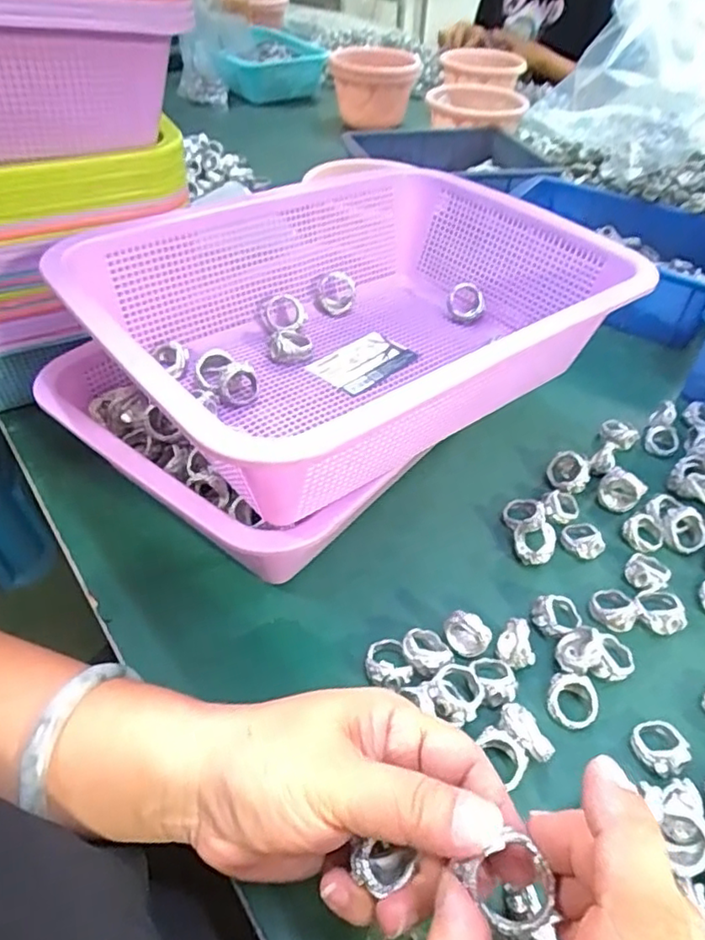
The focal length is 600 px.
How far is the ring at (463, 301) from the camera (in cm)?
43.5
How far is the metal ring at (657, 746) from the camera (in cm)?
30.8
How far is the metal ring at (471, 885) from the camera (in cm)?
18.9
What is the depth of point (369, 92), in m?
0.986
